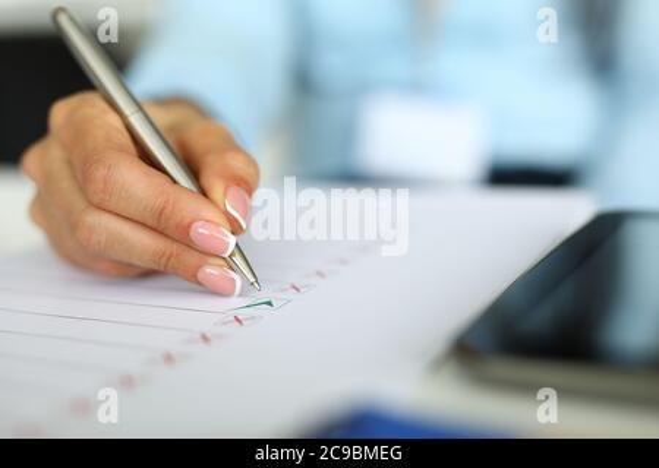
**Question:** What's the distance from my viewpoint to the silver pen?
**Answer:** 0.428 metres

